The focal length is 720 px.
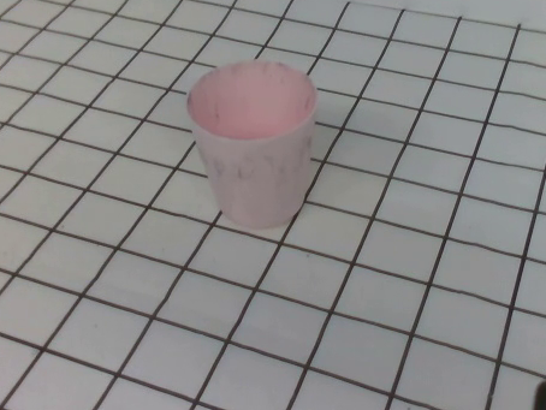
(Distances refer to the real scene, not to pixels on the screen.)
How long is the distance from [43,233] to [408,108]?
28.4 cm

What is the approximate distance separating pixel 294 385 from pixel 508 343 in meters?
0.13

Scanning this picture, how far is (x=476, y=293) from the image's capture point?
0.44m

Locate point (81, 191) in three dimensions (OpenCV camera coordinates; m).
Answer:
(-0.135, -0.009, 0.516)

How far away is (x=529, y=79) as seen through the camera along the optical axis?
577mm

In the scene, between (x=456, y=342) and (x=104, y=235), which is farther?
(x=104, y=235)

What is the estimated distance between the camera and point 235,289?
452mm

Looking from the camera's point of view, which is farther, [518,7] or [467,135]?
[518,7]

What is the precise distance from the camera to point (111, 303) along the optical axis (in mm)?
448

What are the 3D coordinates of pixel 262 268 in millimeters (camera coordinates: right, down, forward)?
(-7, 41, 462)

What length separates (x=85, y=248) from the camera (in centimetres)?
48.1

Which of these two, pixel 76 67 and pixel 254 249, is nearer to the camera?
pixel 254 249

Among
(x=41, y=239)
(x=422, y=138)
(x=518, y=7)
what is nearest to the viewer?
(x=41, y=239)

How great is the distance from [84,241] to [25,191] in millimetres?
68

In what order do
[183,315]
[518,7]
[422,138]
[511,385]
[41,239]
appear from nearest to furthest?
[511,385]
[183,315]
[41,239]
[422,138]
[518,7]

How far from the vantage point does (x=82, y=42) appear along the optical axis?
63.8cm

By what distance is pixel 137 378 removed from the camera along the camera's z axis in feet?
1.35

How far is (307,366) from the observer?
1.355ft

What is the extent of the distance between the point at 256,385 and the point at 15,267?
18.1 centimetres

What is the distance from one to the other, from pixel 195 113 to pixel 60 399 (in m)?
0.18

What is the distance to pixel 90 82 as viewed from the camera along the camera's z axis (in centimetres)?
60.1

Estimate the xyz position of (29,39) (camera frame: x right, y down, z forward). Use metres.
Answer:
(-0.212, -0.144, 0.645)

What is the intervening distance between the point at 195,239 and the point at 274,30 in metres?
0.24
